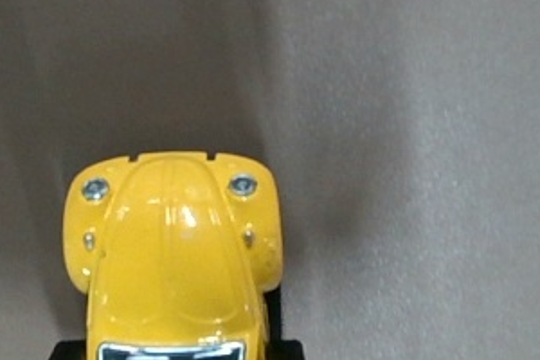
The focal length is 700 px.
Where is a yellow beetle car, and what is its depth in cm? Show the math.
Pixel: (171, 238)
Edges: (87, 350), (263, 350)
Span in pixels = 263 - 87 = 176 px
Physical span ≈ 3.4 cm
Distance from the camera = focal length * physical span / span in pixels = 700 * 3.4 / 176 = 13.5 cm
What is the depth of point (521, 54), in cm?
14.7
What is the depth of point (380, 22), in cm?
14.6
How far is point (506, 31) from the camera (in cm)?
14.6
